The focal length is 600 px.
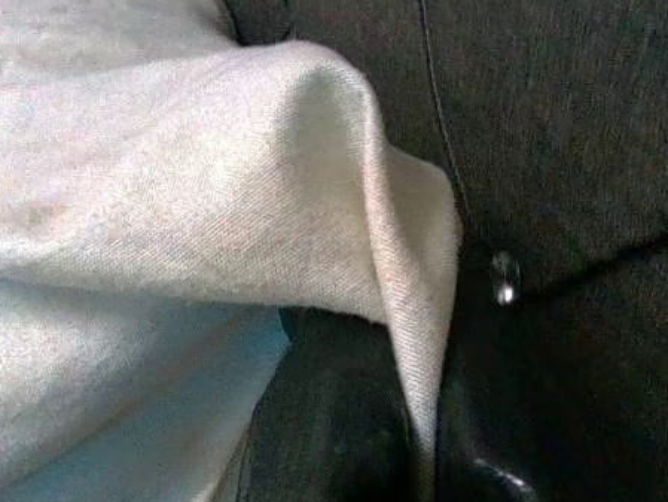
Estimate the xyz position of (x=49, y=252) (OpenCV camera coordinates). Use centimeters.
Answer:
(-3.1, 0.0, 6.8)

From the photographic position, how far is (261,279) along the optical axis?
0.065m

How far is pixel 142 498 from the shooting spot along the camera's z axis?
0.101 m

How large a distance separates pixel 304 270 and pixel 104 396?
0.036 meters

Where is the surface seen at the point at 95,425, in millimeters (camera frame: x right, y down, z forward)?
(-34, 24, 87)

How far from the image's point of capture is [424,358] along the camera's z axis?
64 mm

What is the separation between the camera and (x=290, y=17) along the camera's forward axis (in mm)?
315

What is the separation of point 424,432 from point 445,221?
0.024 meters

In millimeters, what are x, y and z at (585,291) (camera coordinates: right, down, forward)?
(59, 10, 143)

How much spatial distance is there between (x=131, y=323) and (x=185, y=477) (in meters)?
0.036

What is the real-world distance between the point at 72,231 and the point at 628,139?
103 millimetres

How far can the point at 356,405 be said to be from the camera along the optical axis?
0.061m

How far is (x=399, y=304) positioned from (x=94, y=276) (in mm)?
33

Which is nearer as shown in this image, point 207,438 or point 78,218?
point 78,218

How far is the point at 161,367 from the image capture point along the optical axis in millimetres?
83

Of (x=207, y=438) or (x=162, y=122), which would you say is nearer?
(x=162, y=122)

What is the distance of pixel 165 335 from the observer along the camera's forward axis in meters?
0.080

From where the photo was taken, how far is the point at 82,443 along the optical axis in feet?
0.297

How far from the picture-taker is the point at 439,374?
0.064 m
